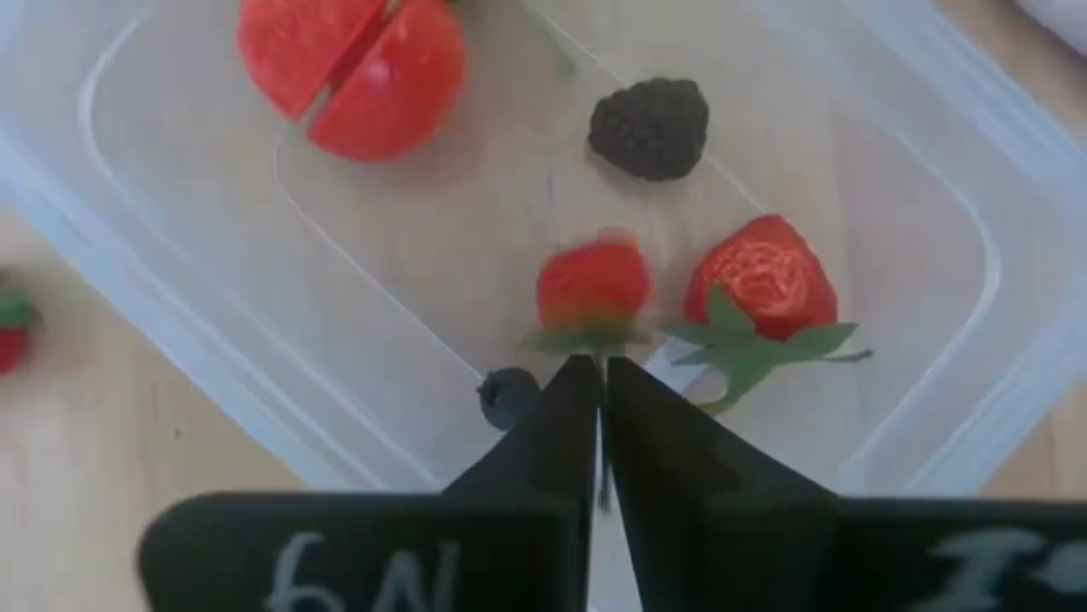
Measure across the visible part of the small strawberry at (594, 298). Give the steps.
True size ≈ 2.4 cm
Endpoints: (537, 289), (643, 306)
Size in the image = √((643 - 537)² + (306 - 289)²) = 107 px
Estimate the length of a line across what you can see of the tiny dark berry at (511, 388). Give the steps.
True size ≈ 1.5 cm
Endpoints: (485, 418), (527, 371)
Size in the image = √((527 - 485)² + (418 - 371)²) = 63 px
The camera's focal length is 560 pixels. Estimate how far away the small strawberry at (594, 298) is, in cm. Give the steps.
Depth = focal length · true size / size in the image = 560 · 2.4 / 107 = 12.6 cm
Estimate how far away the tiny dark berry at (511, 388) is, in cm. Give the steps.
Depth = focal length · true size / size in the image = 560 · 1.5 / 63 = 13.3 cm
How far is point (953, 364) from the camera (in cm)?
14.2
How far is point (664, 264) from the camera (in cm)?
14.0
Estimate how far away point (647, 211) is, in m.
0.139
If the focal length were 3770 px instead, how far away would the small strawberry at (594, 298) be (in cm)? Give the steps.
Depth = focal length · true size / size in the image = 3770 · 2.4 / 107 = 84.6 cm
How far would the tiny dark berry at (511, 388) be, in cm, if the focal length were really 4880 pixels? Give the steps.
Depth = focal length · true size / size in the image = 4880 · 1.5 / 63 = 116.2 cm
